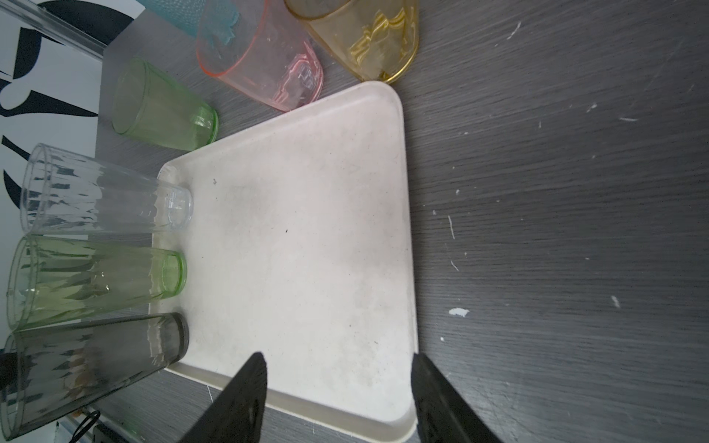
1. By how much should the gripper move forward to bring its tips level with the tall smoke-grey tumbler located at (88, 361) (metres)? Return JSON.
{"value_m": 0.089}
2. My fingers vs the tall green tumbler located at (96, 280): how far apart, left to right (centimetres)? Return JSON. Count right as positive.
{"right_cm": -24.9}
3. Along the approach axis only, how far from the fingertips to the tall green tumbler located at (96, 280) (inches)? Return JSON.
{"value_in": 5.2}
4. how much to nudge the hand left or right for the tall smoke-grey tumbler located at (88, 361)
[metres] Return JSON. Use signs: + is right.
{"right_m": -0.241}
